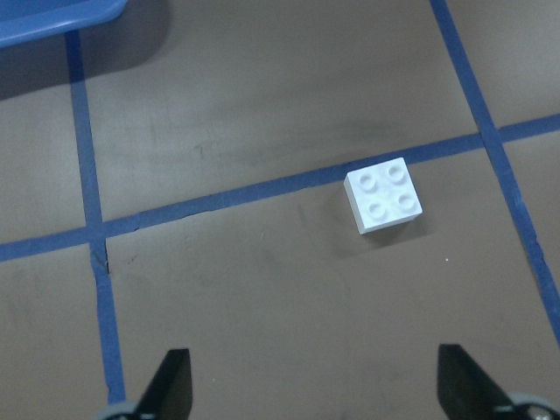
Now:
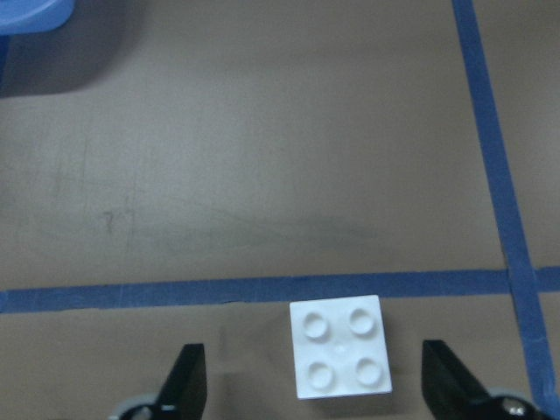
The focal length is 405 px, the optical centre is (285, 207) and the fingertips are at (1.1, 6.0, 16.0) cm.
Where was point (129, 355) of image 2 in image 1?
[240, 236]
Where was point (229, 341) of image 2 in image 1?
[306, 213]
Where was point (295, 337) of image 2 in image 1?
[355, 192]
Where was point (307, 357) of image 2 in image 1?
[366, 202]
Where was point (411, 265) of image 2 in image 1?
[418, 141]
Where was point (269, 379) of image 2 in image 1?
[338, 231]
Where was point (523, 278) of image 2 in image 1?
[491, 136]
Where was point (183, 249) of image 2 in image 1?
[259, 161]
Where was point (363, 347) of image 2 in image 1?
[400, 189]
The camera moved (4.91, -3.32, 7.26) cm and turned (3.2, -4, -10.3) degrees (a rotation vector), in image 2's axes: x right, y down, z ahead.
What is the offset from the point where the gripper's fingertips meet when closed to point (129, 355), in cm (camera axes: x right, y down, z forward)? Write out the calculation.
In image 1: (240, 236)
Lens distortion: small
With the camera's turn undone = (240, 236) rotated by (-3.2, 4, 10.3) degrees = (262, 253)
Disparity in x = 262 − 129 = 133 px
Pixels from centre = 262 − 285 = -23 px
Depth = (focal length × move right − pixels from centre × move ahead) / disparity = (405 × 4.91 − (-23) × 7.26) / 133 = (1988.55 − (-166.98)) / 133 = 2155.53 / 133 = 16.2 cm
Right of the camera = (x − centre x) × depth / focal length = (129 − 285) × 16.2 / 405 = -6.2 cm
Down from the camera = (y − centre y) × depth / focal length = (355 − 207) × 16.2 / 405 = 5.9 cm
Offset = (right, down, depth) − fingertips = (-6.2, 5.9, 16.2) − (1.1, 6.0, 16.0) = (-7.3, -0.1, 0.2) cm
If I closed now, would that point be between the fingertips? no
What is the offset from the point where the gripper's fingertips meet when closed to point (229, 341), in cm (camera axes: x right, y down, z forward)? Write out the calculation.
In image 1: (306, 213)
Lens distortion: small
With the camera's turn undone = (306, 213) rotated by (-3.2, 4, 10.3) degrees = (331, 242)
Disparity in x = 331 − 229 = 102 px
Pixels from centre = 331 − 285 = 46 px
Depth = (focal length × move right − pixels from centre × move ahead) / disparity = (405 × 4.91 − 46 × 7.26) / 102 = (1988.55 − 333.96) / 102 = 1654.59 / 102 = 16.2 cm
Right of the camera = (x − centre x) × depth / focal length = (229 − 285) × 16.2 / 405 = -2.2 cm
Down from the camera = (y − centre y) × depth / focal length = (341 − 207) × 16.2 / 405 = 5.4 cm
Offset = (right, down, depth) − fingertips = (-2.2, 5.4, 16.2) − (1.1, 6.0, 16.0) = (-3.3, -0.6, 0.2) cm
If I closed now, would that point be between the fingertips? maybe
